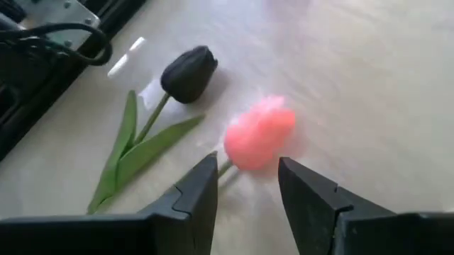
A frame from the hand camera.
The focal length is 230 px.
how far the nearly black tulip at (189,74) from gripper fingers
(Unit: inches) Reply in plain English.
From the end effector fingertips to the nearly black tulip at (189,74) it is 3.4 inches.
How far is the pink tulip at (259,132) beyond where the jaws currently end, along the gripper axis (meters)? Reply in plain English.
The forward distance from the fingertips along the gripper's axis to the pink tulip at (259,132) is 0.030 meters.
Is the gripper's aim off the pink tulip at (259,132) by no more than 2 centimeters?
Yes
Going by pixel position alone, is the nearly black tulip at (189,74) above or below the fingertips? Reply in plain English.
In the picture, the nearly black tulip at (189,74) is above the fingertips.
